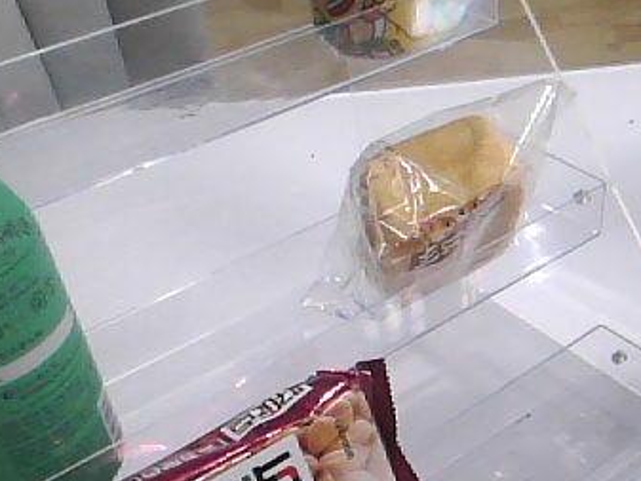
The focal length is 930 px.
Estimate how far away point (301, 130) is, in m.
0.82
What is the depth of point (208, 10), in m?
0.44
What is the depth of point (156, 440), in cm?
36.2
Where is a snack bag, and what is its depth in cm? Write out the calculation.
Location: (436, 198)
Opposite edges: (354, 165), (517, 223)
Span in the image = √((517 - 354)² + (223 - 165)²) = 173 px
True span ≈ 8.1 cm
Distance = focal length × true span / span in the image = 930 × 8.1 / 173 = 43.5 cm
